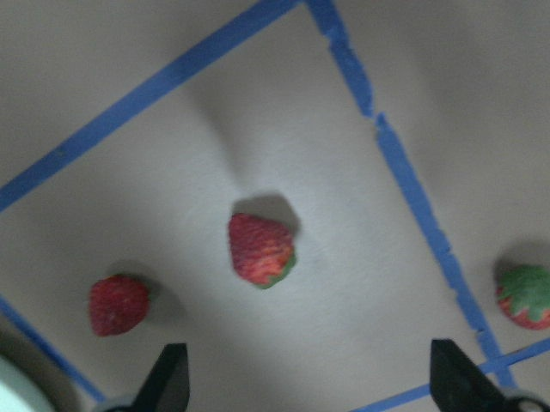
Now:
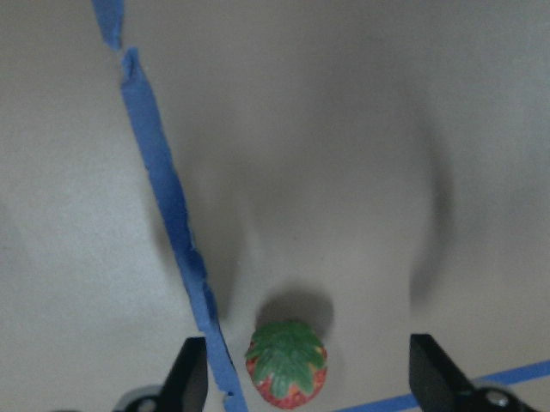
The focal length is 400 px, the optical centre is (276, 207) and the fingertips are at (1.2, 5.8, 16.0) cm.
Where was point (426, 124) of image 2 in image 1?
out of view
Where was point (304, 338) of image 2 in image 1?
[544, 274]
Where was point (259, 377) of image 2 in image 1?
[515, 310]
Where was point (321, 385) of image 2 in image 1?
out of view
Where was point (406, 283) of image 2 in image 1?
out of view
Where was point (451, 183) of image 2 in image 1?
out of view
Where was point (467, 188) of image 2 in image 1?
out of view
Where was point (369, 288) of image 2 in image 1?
out of view
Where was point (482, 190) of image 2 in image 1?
out of view
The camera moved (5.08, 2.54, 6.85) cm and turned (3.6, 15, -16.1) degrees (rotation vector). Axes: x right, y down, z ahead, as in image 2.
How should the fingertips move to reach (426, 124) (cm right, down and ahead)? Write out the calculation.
In image 1: out of view, so can't triangulate
Depth by eye ≈ 14.1 cm
Right of the camera = (x − centre x) × depth / focal length = (426 − 276) × 14.1 / 400 = 5.3 cm
Down from the camera = (y − centre y) × depth / focal length = (124 − 207) × 14.1 / 400 = -2.9 cm
From the fingertips = (right, down, depth) − fingertips = (5.3, -2.9, 14.1) − (1.2, 5.8, 16.0) = (4.1, -8.7, -1.9) cm
Would closing now pinch that exact spot? no
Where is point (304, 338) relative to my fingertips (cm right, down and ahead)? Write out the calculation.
In image 1: (544, 274)
Lens distortion: small
Corrected for the turn = (544, 274) rotated by (-3.6, -15, 16.1) degrees = (388, 342)
Disparity in x = 388 − 304 = 84 px
Pixels from centre = 388 − 276 = 112 px
Depth = (focal length × move right − pixels from centre × move ahead) / disparity = (400 × 5.08 − 112 × 6.85) / 84 = (2032 − 767.2) / 84 = 1264.8 / 84 = 15.1 cm
Right of the camera = (x − centre x) × depth / focal length = (304 − 276) × 15.1 / 400 = 1.1 cm
Down from the camera = (y − centre y) × depth / focal length = (338 − 207) × 15.1 / 400 = 4.9 cm
From the fingertips = (right, down, depth) − fingertips = (1.1, 4.9, 15.1) − (1.2, 5.8, 16.0) = (-0.1, -0.9, -0.9) cm
Would closing now pinch that exact spot? yes
